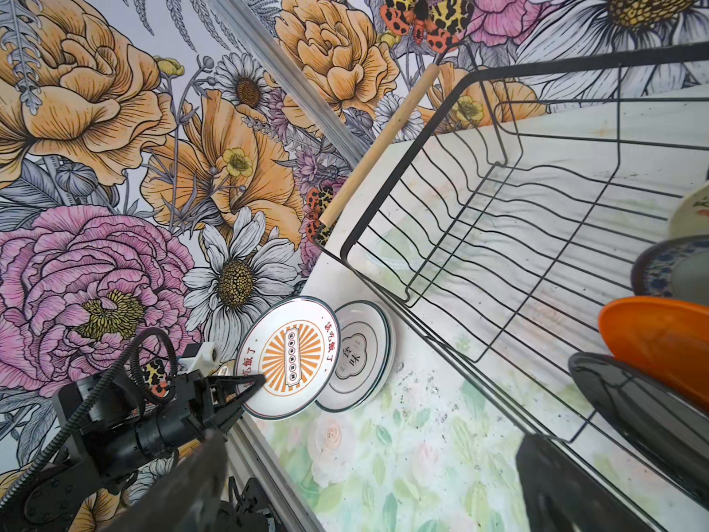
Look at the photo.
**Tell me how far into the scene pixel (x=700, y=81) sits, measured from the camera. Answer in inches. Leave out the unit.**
14

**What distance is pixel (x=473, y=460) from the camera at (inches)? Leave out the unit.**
13

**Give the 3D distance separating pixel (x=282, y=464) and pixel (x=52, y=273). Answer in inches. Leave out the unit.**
20

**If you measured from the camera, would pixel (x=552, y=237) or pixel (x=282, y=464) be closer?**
pixel (x=552, y=237)

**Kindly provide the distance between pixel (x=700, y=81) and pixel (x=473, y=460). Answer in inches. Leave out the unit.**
21

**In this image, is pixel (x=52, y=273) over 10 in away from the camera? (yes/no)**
yes

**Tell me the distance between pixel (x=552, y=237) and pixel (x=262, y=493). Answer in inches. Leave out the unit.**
24

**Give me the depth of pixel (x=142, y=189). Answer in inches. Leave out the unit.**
24

